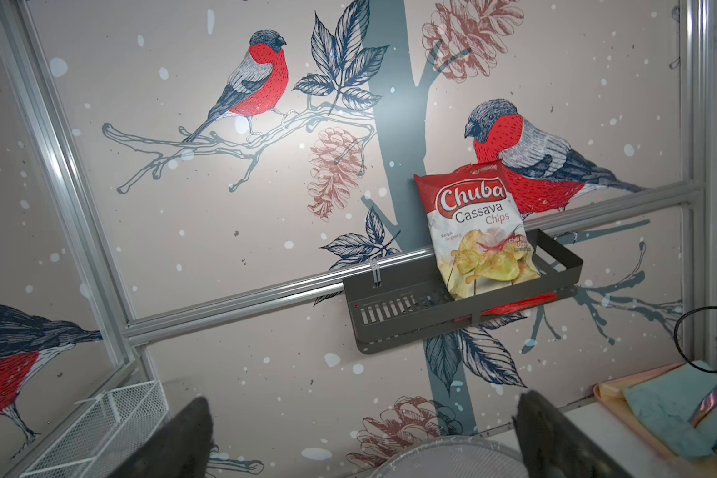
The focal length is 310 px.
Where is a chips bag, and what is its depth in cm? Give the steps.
Location: (484, 251)
Endpoints: (462, 167), (493, 289)
Apparent span = sqrt((493 - 462)**2 + (289 - 167)**2) = 126 px
Real span ~ 22.6 cm
Distance from the camera = focal length * real span / apparent span = 310 * 22.6 / 126 = 55.6 cm
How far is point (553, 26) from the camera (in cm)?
61.6
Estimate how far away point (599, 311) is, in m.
0.725
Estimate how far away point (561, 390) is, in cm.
74.3
